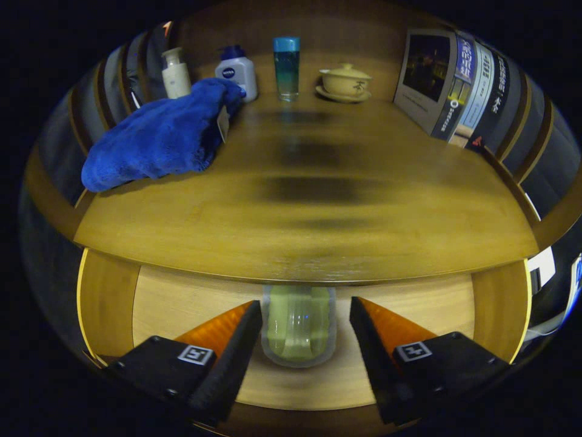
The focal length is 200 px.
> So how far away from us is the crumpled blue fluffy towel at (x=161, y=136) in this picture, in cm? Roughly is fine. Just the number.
11
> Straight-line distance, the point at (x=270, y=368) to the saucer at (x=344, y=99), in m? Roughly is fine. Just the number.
0.42
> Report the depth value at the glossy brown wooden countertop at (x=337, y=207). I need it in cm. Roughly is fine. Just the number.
13
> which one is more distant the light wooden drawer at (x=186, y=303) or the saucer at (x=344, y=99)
saucer
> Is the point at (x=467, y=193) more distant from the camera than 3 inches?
yes
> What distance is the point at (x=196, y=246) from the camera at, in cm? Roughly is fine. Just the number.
12
